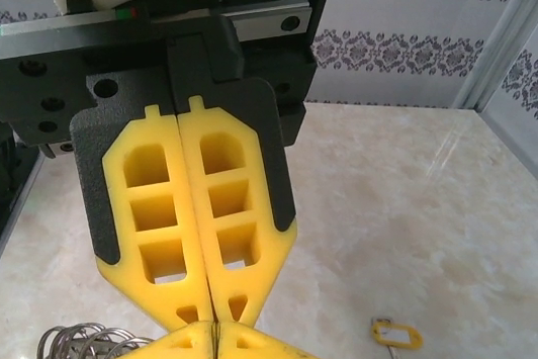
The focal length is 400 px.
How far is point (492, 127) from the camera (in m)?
0.679
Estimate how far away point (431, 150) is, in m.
0.612
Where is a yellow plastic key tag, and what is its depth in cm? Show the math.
Location: (387, 334)
Edges: (372, 331), (423, 340)
Apparent size = √((423 − 372)² + (340 − 331)²) = 52 px
Physical size ≈ 5.0 cm
Depth = focal length × physical size / apparent size = 400 × 5.0 / 52 = 38.5 cm
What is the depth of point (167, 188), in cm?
9.8
